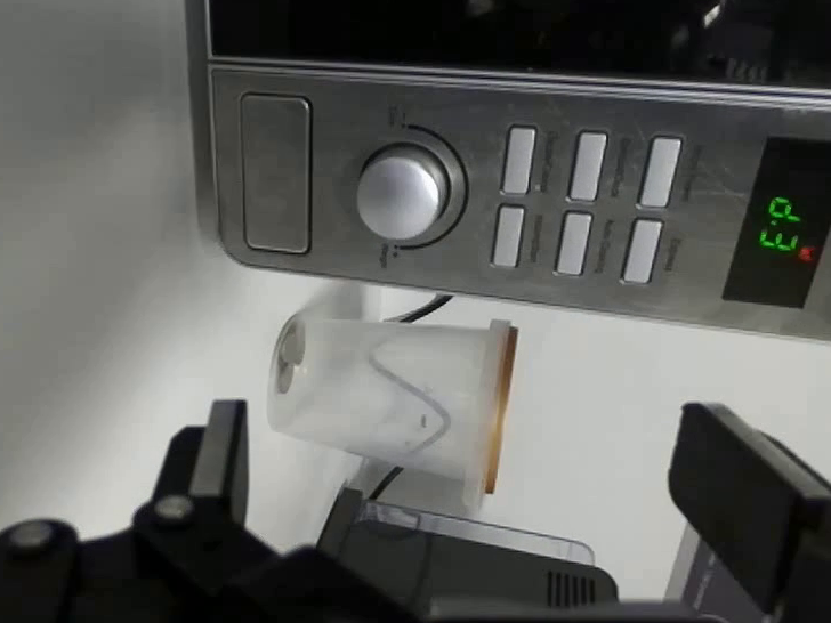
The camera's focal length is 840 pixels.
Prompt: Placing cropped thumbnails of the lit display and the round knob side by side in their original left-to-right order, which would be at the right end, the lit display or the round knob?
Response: the lit display

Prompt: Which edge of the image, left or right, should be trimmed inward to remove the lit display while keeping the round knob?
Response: right

